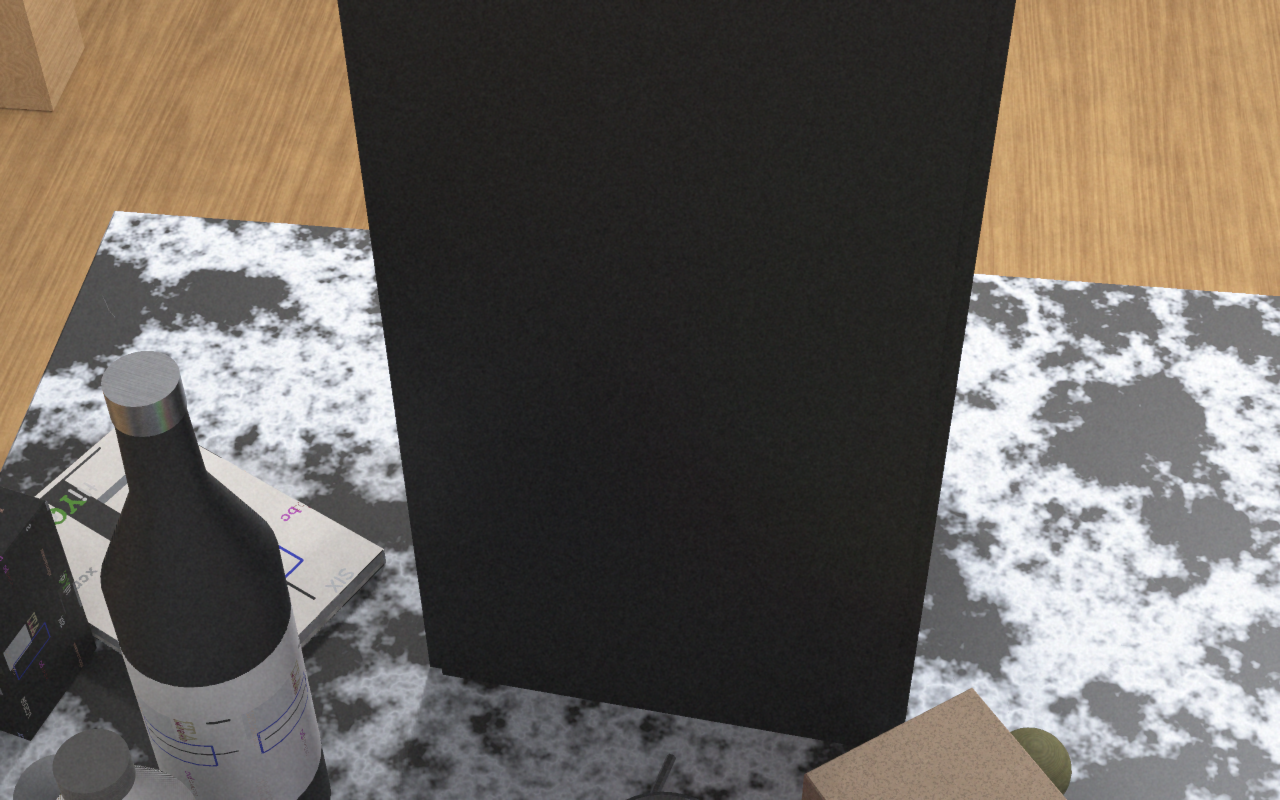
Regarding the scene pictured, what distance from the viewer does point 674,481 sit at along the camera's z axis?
0.91 meters

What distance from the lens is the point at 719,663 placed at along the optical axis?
1.00m

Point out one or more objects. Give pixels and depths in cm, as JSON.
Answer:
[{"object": "bottle", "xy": [203, 608], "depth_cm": 84.3}]

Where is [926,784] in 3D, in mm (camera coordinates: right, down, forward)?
(129, 173, 921)

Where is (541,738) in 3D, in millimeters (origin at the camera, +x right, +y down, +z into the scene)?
(-50, 171, 1031)

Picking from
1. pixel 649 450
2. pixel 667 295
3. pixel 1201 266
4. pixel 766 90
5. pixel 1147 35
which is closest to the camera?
pixel 766 90

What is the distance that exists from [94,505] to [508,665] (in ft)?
0.85

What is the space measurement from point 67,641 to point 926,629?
0.44 meters

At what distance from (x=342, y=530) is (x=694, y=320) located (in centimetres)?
34.7

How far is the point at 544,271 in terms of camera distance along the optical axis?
831mm

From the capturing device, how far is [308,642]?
1073 millimetres

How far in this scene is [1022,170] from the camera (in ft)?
8.27

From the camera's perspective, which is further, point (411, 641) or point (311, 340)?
point (311, 340)

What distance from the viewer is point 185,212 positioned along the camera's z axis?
97.59 inches

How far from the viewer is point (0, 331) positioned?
7.679 feet

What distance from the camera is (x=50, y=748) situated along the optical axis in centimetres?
102.9

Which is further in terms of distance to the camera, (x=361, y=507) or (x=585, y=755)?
(x=361, y=507)

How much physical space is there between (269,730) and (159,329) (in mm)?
393
